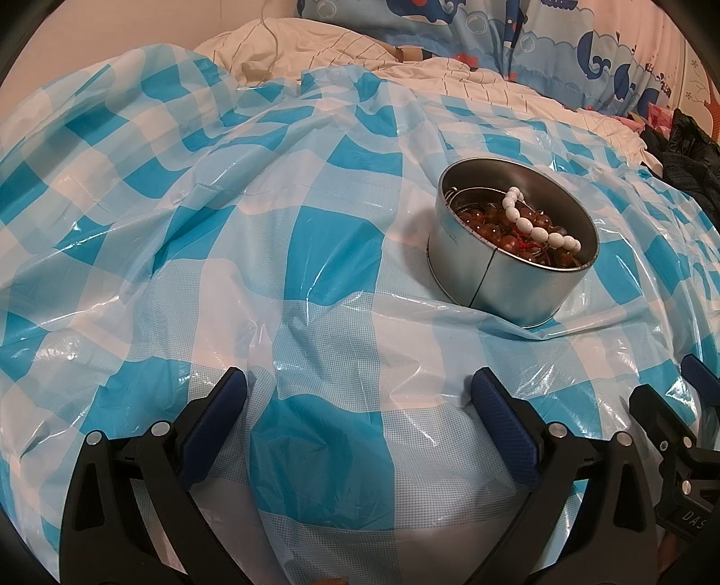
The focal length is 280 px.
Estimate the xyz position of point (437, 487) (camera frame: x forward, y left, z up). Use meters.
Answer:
(0.072, -0.026, -0.064)

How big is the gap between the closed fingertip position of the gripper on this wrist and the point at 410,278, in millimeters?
52

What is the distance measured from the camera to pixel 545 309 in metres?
0.12

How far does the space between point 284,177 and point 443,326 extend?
138mm

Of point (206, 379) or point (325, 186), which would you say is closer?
point (206, 379)

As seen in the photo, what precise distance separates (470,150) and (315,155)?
18.3 centimetres

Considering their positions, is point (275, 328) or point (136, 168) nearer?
point (275, 328)

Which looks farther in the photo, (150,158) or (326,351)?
(150,158)

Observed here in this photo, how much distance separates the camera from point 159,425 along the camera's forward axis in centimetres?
6.3

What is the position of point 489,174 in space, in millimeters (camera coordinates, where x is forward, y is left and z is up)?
(157, -88, 79)

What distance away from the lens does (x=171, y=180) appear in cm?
20.1

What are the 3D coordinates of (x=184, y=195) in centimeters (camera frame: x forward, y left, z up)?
(14.6, 11.2, 6.3)

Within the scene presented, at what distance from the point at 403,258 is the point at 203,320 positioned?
4.24 inches

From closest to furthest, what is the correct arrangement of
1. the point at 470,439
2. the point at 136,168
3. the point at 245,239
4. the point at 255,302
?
the point at 470,439 < the point at 255,302 < the point at 245,239 < the point at 136,168

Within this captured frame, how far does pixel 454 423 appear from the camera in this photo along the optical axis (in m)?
0.10

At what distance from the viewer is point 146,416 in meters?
0.09

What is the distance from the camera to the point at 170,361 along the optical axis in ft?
0.33

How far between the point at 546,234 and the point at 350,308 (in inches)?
4.32

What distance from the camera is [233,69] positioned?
1.358ft

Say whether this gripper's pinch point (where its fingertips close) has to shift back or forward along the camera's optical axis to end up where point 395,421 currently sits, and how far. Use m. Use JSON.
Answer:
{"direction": "back", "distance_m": 0.032}

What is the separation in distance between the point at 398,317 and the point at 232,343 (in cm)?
7.5

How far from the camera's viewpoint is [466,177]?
15.5 centimetres

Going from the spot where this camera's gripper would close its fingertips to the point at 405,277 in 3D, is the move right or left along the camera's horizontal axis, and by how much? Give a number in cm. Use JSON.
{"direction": "right", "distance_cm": 2.5}

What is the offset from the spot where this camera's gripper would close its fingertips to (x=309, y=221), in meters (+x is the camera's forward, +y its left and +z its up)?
(0.021, 0.027, 0.075)

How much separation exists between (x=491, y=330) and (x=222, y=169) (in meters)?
0.19

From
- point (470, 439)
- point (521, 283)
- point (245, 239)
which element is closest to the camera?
point (470, 439)

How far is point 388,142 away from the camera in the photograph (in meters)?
0.24
